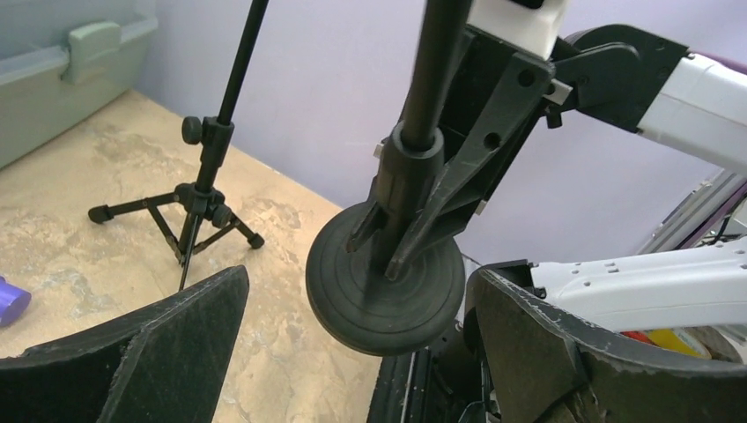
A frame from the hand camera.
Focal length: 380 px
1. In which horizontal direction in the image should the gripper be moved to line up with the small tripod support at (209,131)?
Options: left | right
left
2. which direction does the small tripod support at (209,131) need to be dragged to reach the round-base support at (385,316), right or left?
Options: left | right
right
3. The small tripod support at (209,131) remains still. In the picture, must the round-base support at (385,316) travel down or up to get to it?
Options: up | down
up
